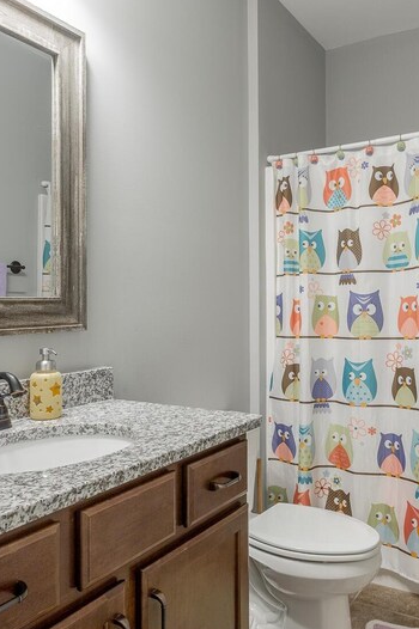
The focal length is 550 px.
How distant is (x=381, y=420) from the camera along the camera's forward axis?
2165 mm

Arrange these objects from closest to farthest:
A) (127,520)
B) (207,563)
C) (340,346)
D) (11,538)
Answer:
(11,538)
(127,520)
(207,563)
(340,346)

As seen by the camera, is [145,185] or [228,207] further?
[228,207]

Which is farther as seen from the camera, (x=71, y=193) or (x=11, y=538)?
(x=71, y=193)

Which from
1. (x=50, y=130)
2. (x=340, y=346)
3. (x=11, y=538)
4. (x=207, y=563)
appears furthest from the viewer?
(x=340, y=346)

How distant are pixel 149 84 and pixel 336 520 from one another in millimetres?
1621

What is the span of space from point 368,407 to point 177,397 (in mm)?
788

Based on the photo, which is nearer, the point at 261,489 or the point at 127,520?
the point at 127,520

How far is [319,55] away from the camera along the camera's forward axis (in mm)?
3012

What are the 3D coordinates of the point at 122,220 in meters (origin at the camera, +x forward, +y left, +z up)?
(1.78, 0.27, 0.30)

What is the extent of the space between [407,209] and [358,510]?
1239 mm

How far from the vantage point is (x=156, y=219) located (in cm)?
191

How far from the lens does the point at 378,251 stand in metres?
2.16

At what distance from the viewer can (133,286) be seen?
182 centimetres

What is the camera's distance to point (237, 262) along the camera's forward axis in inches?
93.6

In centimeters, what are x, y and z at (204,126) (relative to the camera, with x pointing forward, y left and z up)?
(214, 1, 74)

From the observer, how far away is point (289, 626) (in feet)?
5.87

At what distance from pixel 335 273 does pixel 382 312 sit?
26 cm

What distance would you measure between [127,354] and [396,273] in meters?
1.09

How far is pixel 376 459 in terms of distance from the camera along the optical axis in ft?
7.16

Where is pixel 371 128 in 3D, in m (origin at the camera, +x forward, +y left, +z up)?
(2.94, -0.90, 1.04)

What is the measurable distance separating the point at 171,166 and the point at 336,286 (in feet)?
2.76

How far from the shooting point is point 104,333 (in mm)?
1721
